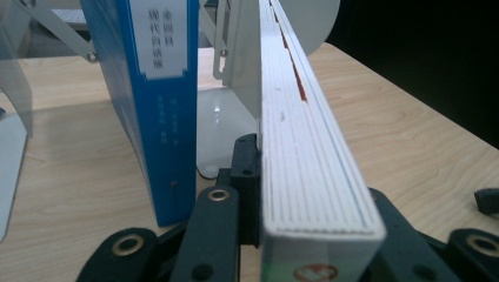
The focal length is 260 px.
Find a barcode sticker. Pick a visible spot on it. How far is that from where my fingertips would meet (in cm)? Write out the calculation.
Where the fingertips would meet: pixel (271, 158), depth: about 11.4 cm
Barcode sticker: pixel (158, 15), depth: about 9.0 cm
Forward = object depth - fingertip depth = 9.0 - 11.4 = -2.4 cm
Right of the fingertips: about -4.2 cm
Down from the fingertips: about -5.2 cm
Straight-line distance = sqrt(forward^2 + right^2 + down^2) = sqrt((-2.4)^2 + (-4.2)^2 + (-5.2)^2) = 7.1 cm
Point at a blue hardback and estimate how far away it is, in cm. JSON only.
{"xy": [154, 101], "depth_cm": 11.2}
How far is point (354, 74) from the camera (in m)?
0.436
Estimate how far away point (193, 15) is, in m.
0.096
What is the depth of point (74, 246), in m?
0.165
